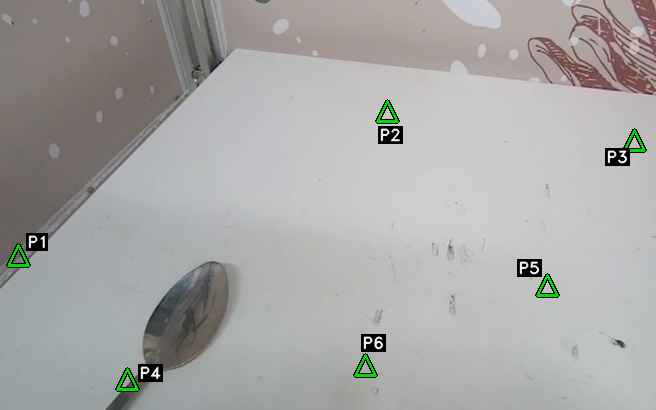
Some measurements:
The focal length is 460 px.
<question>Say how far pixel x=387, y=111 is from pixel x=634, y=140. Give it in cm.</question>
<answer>19.6</answer>
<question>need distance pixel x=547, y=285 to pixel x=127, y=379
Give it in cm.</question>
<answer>21.5</answer>
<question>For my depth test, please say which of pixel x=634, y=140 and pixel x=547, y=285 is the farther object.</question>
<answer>pixel x=634, y=140</answer>
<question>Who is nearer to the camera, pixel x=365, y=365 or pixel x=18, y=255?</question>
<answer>pixel x=365, y=365</answer>
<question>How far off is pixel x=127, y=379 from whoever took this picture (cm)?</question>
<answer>23.0</answer>
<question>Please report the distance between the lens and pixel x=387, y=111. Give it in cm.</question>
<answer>38.3</answer>
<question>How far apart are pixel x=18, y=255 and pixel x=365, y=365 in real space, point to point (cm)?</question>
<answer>27.4</answer>
